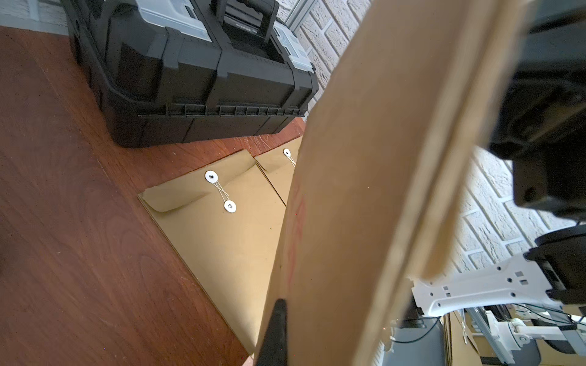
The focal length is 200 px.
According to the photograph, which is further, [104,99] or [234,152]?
[234,152]

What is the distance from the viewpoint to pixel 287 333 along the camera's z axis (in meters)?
0.077

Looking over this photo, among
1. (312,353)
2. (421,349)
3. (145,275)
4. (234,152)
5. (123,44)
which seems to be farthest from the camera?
(421,349)

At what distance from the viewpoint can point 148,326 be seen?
0.248 metres

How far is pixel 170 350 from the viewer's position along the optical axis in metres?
0.251

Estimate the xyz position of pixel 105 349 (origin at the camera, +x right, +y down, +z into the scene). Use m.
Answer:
(-0.196, 0.161, 0.219)

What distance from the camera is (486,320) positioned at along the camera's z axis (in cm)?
105.8

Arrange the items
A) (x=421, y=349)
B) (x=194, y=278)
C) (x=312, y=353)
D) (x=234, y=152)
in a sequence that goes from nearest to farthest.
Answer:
(x=312, y=353)
(x=194, y=278)
(x=234, y=152)
(x=421, y=349)

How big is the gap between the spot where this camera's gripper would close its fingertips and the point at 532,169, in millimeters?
160

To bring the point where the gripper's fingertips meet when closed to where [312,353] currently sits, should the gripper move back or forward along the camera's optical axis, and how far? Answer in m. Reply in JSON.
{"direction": "back", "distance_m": 0.034}

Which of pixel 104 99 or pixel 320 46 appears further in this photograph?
pixel 320 46

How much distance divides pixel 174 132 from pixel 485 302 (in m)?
0.595

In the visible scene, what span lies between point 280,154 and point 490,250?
67.7 cm

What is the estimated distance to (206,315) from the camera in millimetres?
291

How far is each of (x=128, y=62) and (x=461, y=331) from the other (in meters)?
1.196

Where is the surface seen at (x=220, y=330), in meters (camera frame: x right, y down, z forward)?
(-0.097, 0.189, 0.294)

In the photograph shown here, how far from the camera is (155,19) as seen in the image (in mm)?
220

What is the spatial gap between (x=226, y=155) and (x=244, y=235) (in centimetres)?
16.2

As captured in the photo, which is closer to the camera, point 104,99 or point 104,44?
point 104,44

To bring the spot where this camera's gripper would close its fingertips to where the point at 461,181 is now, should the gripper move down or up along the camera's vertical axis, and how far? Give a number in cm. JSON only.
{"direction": "up", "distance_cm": 5.2}

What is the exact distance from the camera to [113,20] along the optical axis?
204mm

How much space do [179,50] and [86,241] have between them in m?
0.238

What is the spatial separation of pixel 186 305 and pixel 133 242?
107mm

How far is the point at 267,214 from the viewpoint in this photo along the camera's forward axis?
1.425 ft

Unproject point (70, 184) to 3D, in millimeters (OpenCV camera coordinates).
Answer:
(-275, -6, 259)

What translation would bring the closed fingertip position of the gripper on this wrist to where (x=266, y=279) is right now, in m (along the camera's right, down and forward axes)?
(-0.040, 0.102, 0.274)

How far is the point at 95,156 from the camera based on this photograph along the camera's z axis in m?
0.288
